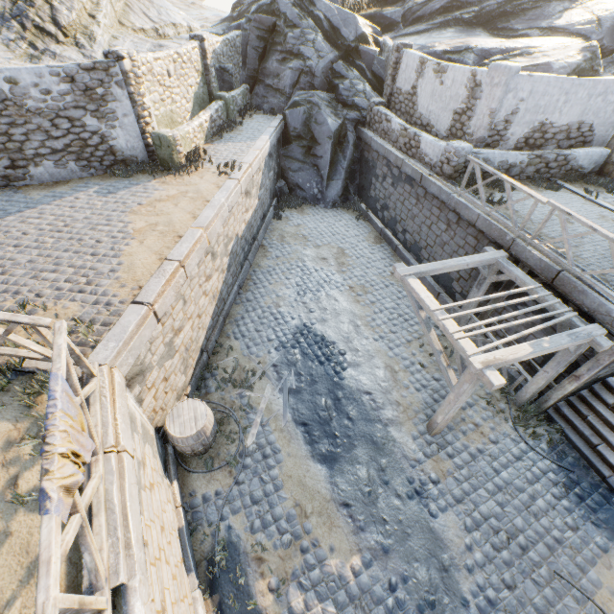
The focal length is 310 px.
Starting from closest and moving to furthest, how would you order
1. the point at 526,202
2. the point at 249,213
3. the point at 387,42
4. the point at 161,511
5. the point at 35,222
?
the point at 161,511
the point at 35,222
the point at 526,202
the point at 249,213
the point at 387,42

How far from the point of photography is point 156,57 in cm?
1052

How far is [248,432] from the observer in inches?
304

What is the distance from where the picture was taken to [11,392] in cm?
477

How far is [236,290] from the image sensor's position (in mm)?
11086

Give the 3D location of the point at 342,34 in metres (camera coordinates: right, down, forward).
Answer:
(1.78, -13.49, 15.17)

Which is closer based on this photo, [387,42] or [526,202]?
[526,202]

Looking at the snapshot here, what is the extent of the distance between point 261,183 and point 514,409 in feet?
39.5

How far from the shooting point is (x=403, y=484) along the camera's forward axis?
7.00 meters

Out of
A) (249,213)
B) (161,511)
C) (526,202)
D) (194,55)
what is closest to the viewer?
(161,511)

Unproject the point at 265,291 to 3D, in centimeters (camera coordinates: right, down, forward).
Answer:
(-156, -59, 1145)

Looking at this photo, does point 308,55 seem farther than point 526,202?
Yes

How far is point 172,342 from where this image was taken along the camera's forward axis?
23.3 feet

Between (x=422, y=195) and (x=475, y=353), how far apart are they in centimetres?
801

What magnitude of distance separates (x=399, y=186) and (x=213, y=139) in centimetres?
829

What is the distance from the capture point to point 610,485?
7020mm

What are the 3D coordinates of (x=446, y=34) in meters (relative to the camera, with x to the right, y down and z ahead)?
(8.23, -16.10, 18.11)

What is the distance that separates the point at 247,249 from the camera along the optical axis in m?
12.3

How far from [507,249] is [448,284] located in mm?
2531

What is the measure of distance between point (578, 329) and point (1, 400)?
411 inches

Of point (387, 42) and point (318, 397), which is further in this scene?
point (387, 42)

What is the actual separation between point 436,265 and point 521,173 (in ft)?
21.8

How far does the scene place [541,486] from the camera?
7039 millimetres
